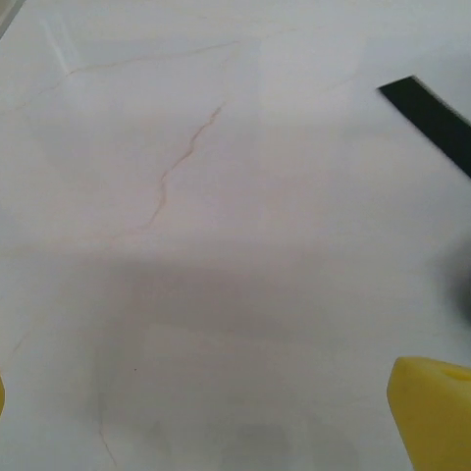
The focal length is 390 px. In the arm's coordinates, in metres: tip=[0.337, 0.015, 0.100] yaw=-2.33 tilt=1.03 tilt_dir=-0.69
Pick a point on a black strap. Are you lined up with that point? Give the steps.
Black strap: at (465, 144)
Where the gripper would land if lowered straight down: (219, 418)
Offset right in the image: about 0.146 m
Offset up in the image: about 0.136 m
Image right, in the arm's axes = (cos(yaw), sin(yaw)) = (cos(-2.33), sin(-2.33)) = (-0.688, -0.725)
Image up, in the arm's axes = (-sin(yaw), cos(yaw)) = (0.725, -0.688)
Move = offset right * image right + offset up * image up = 0.146 * (-0.688, -0.725) + 0.136 * (0.725, -0.688) = (-0.002, -0.199) m
Target = tip + move = (0.337, 0.015) + (-0.002, -0.199) = (0.335, -0.184) m
Distance to move = sqrt((-0.002)^2 + (-0.199)^2) = 0.199 m
Lined up (within 0.02 m)? 0.199 >= 0.02, so no
